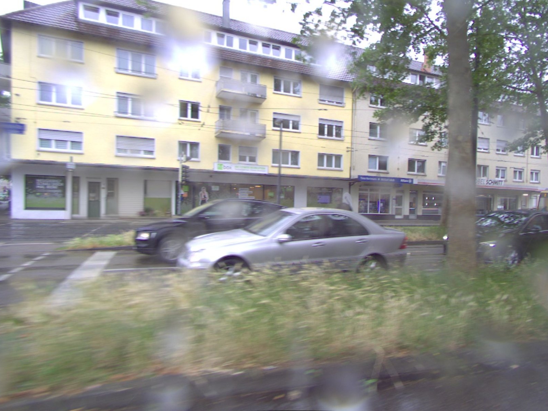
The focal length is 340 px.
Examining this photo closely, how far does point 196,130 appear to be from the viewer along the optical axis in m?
24.7

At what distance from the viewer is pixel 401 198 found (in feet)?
102

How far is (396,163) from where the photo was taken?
30.7 m

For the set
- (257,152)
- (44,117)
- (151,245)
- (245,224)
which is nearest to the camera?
(245,224)

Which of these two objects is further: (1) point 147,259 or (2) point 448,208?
(1) point 147,259

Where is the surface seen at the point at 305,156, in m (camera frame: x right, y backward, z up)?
(2.63, -27.58, 3.89)

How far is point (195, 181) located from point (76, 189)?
28.1 ft

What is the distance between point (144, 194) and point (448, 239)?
22.1m

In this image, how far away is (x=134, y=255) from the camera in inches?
338

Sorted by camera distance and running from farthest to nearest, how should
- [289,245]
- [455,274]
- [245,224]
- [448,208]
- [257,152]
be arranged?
[257,152], [245,224], [289,245], [448,208], [455,274]

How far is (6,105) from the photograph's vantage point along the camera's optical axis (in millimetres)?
23350

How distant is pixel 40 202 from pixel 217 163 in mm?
11029

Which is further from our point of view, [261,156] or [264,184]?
[264,184]

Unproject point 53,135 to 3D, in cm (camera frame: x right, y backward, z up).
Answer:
(-1377, -2204, 423)

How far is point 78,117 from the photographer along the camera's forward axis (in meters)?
22.3

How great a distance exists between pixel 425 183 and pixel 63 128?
97.5 feet

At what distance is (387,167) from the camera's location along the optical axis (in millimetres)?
30363

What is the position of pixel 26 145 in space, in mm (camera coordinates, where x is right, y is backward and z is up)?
(-14961, -21482, 3503)

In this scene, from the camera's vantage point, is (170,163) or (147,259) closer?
(147,259)

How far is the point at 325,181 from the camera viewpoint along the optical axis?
2830cm

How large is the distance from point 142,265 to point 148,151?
59.4 ft

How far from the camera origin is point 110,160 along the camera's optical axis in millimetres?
23004

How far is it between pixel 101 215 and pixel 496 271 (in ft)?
76.0
